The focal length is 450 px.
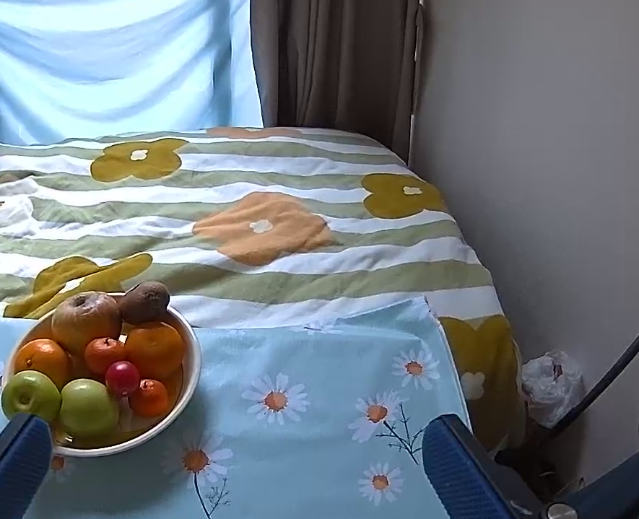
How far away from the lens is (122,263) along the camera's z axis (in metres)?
0.780

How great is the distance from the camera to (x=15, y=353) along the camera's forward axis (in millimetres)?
356

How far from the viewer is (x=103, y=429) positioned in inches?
12.49

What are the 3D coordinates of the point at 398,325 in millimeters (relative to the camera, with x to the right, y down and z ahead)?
(93, 75, 509)

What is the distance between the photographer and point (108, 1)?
4.061 ft

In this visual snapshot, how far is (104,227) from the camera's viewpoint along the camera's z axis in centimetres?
90.0

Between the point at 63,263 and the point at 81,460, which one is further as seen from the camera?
the point at 63,263

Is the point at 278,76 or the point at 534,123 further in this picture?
the point at 278,76

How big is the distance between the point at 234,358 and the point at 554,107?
2.729 feet

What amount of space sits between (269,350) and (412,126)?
4.134 ft

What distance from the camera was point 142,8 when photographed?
128.8 centimetres

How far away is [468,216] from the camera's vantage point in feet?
4.004

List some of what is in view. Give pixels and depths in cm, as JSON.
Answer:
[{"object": "light-blue daisy cloth", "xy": [305, 379], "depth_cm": 42.9}]

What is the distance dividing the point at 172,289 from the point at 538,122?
2.807 feet

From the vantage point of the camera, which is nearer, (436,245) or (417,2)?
(436,245)

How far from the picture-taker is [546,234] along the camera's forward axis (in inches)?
35.12

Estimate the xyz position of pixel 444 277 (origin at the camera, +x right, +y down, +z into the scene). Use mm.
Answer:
(239, 31, 822)

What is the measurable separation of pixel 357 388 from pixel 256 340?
119mm
